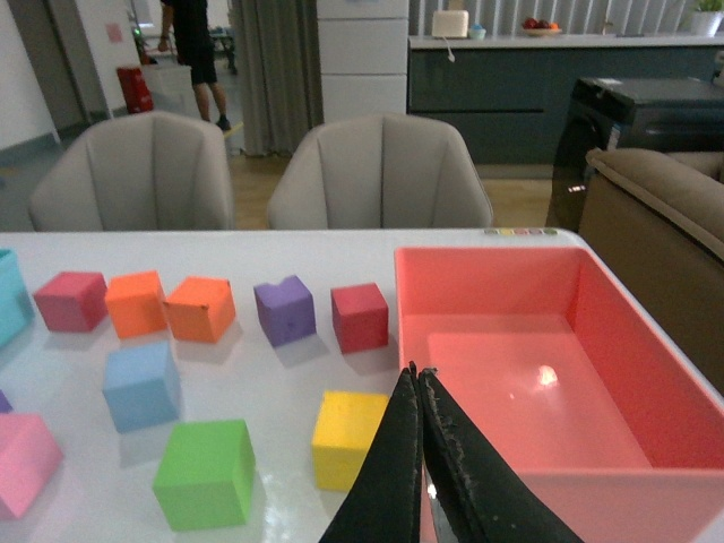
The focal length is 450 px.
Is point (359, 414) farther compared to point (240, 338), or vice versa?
point (240, 338)

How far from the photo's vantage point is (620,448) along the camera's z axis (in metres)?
0.429

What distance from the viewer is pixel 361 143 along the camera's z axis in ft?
3.376

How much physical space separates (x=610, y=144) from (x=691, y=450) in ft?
5.545

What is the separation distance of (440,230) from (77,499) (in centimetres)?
67.5

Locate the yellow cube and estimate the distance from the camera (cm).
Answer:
(348, 434), 37.4 cm

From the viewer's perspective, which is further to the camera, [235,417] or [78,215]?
[78,215]

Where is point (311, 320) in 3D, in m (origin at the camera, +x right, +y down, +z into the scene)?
(-0.065, 0.056, 0.577)

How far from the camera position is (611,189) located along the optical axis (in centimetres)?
149.0

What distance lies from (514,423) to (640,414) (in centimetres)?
11.8

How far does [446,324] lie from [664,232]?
94.8 centimetres

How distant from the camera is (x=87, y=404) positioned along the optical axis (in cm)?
49.5

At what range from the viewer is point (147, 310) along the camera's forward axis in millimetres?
582

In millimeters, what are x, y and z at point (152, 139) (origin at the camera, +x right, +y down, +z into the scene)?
(-504, -329, 1071)

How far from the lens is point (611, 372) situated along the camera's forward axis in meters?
0.489

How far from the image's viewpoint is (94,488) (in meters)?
0.407

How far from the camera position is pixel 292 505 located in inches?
15.34

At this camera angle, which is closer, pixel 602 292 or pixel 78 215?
pixel 602 292
